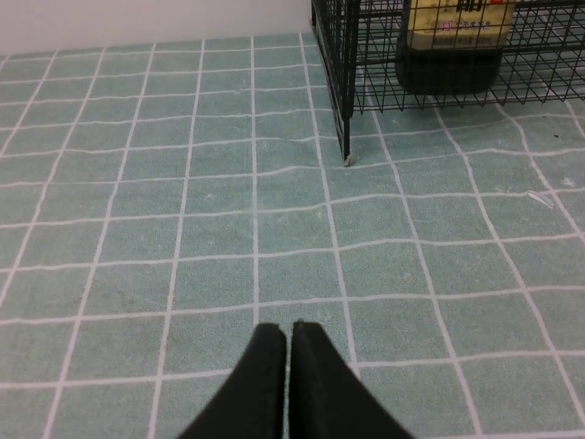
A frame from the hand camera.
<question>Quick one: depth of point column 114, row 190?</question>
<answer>about 14.8 inches</answer>
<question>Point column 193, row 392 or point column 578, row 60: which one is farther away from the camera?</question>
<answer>point column 578, row 60</answer>
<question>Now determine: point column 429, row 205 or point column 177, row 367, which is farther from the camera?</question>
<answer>point column 429, row 205</answer>
